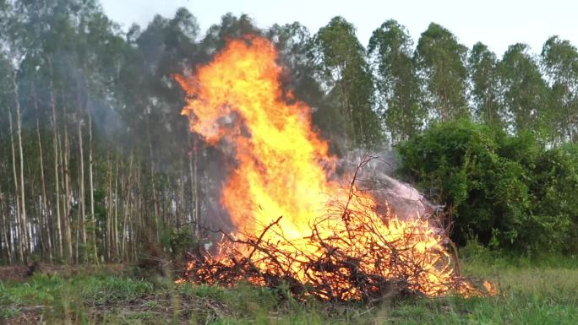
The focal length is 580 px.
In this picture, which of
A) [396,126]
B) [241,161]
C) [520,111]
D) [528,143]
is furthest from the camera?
[520,111]

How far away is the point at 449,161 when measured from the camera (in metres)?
17.8

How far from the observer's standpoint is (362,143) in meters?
27.5

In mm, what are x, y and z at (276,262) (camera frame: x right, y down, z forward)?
(-157, 1290, 7402)

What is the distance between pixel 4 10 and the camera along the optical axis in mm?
22266

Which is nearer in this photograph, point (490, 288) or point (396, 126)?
point (490, 288)

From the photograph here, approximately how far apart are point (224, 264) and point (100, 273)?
130 inches

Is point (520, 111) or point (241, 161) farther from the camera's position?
point (520, 111)

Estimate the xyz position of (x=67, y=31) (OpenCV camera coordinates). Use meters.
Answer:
(-8.29, -4.89, 21.56)

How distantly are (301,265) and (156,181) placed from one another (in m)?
23.0

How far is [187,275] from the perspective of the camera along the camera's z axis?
814cm

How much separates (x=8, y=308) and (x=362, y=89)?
24.4 m

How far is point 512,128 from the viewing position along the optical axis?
3266 cm

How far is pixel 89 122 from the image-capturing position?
77.3 ft

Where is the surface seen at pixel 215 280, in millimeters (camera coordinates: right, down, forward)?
(-996, 1613, 7867)

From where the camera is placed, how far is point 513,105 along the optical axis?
3434cm

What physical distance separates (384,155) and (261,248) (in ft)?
43.8

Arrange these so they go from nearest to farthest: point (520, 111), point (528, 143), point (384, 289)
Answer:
point (384, 289) → point (528, 143) → point (520, 111)

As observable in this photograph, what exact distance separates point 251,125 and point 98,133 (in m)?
17.2

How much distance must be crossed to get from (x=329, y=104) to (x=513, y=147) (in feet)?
21.4

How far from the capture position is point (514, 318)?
221 inches

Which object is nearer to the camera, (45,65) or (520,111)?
(45,65)

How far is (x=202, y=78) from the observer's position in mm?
9984
